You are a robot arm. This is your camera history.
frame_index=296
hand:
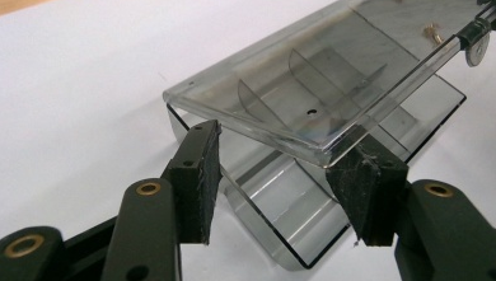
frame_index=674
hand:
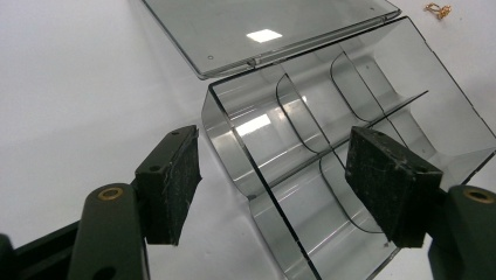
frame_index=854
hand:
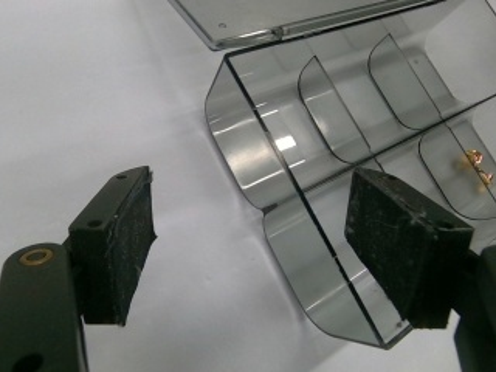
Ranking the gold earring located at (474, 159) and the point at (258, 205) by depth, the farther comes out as the gold earring located at (474, 159).
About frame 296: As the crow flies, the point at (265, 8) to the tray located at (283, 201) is 8.4 inches.
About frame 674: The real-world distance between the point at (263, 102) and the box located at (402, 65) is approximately 5.1 inches.
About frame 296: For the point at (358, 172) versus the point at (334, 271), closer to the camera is the point at (358, 172).
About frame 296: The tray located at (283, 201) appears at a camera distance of 7.3 inches.
